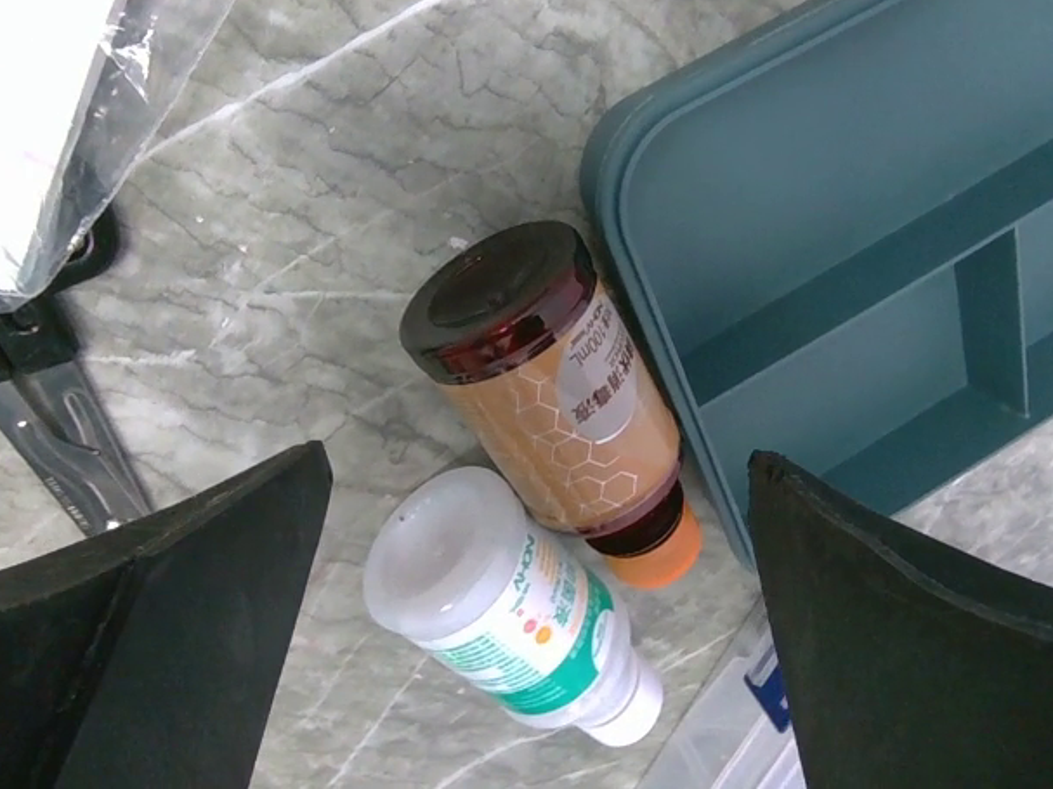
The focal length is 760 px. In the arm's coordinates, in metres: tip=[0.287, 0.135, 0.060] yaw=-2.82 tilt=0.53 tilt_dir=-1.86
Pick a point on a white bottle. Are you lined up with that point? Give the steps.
White bottle: at (477, 588)
Where the gripper would land: (513, 431)
Offset right in the image ≈ -0.010 m
Offset up in the image ≈ -0.039 m
Image right, in the arm's axes = (cos(yaw), sin(yaw)) = (cos(-2.82), sin(-2.82)) = (-0.949, -0.316)
Image up, in the arm's axes = (-sin(yaw), cos(yaw)) = (0.316, -0.949)
Move = offset right × image right + offset up × image up = -0.010 × (-0.949, -0.316) + (-0.039) × (0.316, -0.949) = (-0.003, 0.040) m
Target = tip + move = (0.287, 0.135) + (-0.003, 0.040) = (0.284, 0.175) m
Distance to move = √((-0.003)² + 0.040²) = 0.040 m
Lined up (within 0.02 m)? 0.040 ≥ 0.02, so no
